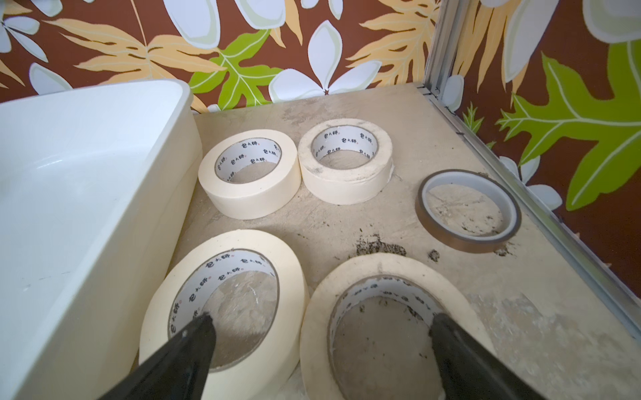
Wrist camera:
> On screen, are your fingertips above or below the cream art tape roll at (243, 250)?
Below.
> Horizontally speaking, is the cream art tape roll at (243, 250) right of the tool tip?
No.
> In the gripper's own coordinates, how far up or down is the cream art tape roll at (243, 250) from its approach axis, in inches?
1.3 down
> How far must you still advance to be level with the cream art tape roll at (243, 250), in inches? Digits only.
3.6
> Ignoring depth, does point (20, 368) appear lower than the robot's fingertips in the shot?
Yes.
